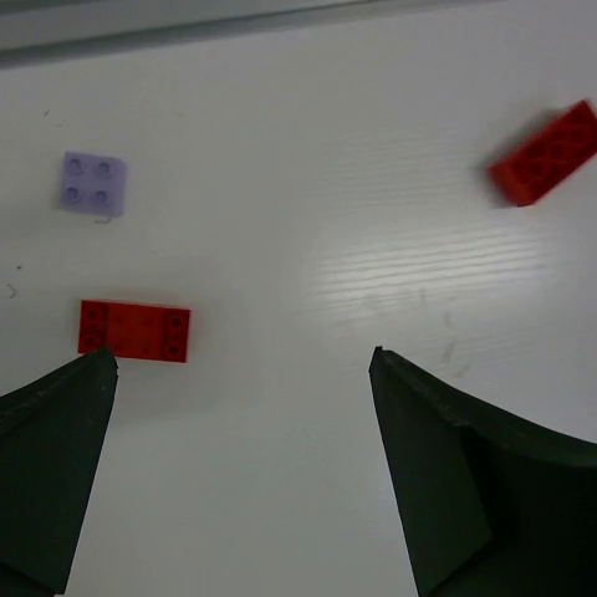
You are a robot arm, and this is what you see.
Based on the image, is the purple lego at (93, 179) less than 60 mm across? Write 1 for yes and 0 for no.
1
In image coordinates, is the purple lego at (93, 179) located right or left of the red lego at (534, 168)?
left
